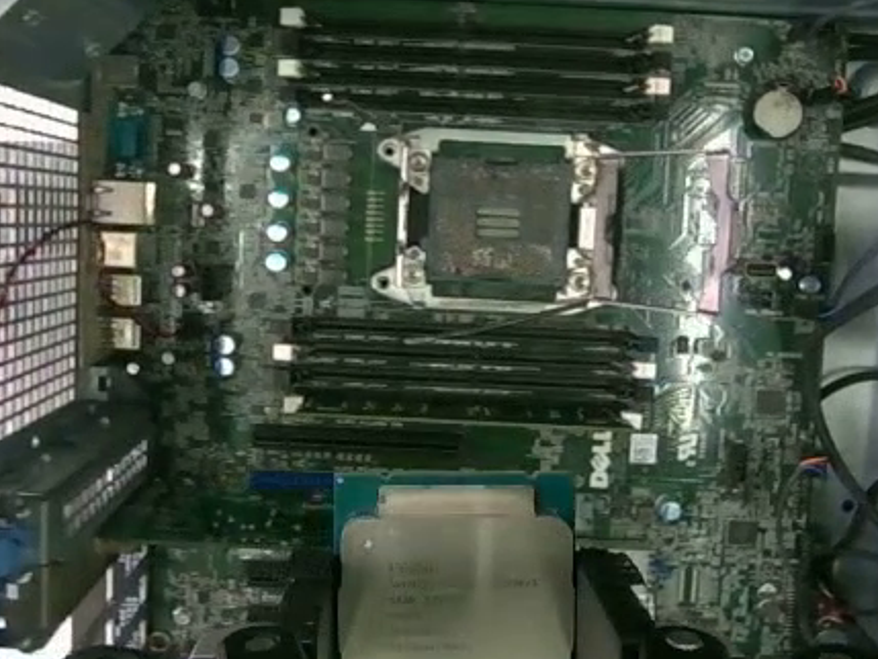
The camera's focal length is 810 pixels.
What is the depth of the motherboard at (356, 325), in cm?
34.3
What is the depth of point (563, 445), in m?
0.35
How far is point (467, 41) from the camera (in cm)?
33.8
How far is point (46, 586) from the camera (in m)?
0.24
